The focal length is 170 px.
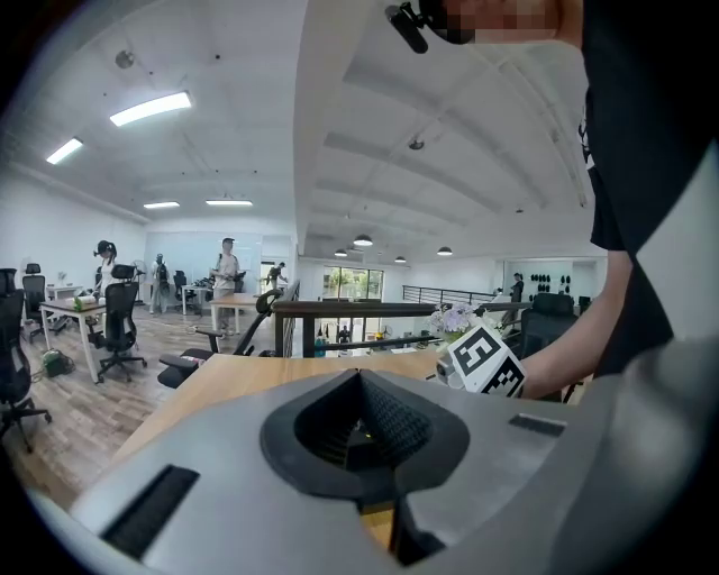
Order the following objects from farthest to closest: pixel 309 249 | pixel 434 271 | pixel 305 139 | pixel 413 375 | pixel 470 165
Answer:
pixel 434 271
pixel 309 249
pixel 470 165
pixel 305 139
pixel 413 375

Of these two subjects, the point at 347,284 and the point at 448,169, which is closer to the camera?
the point at 448,169

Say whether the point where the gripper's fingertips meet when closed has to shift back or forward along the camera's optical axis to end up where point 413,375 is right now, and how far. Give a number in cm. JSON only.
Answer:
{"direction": "forward", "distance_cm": 56.9}

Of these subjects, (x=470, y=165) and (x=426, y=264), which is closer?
(x=470, y=165)

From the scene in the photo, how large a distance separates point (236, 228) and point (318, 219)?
2783mm

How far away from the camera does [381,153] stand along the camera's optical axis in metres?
2.947

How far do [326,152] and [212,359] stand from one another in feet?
12.776

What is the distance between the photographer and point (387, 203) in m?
4.871

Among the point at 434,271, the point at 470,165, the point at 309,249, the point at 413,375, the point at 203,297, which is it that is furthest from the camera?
the point at 434,271

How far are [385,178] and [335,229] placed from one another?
301.3cm

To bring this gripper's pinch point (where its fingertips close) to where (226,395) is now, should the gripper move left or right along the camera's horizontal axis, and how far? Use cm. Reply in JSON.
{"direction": "left", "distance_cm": 44.0}

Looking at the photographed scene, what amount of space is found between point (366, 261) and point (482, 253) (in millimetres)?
4472

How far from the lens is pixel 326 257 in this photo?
21.329 ft

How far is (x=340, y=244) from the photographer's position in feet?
21.494

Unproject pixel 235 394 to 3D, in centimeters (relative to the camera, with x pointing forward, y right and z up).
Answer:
(42.9, -41.0, -35.0)

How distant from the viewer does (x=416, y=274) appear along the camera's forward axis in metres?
7.592

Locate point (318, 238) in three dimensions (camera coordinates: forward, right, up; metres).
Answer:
(6.355, -1.624, 1.942)

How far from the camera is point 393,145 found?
2689 millimetres

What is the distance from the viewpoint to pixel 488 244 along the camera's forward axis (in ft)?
16.964

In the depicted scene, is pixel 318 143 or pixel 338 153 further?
pixel 338 153

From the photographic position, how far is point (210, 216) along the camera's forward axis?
390.5 centimetres

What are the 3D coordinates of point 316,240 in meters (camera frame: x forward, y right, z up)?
(6.339, -1.706, 1.850)

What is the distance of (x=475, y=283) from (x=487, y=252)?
127.9 centimetres

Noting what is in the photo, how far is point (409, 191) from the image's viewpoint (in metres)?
4.185

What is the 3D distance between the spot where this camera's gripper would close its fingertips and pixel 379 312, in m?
0.859

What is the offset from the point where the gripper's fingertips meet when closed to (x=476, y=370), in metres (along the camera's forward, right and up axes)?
(0.051, 0.125, -0.040)

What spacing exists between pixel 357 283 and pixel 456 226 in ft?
14.821
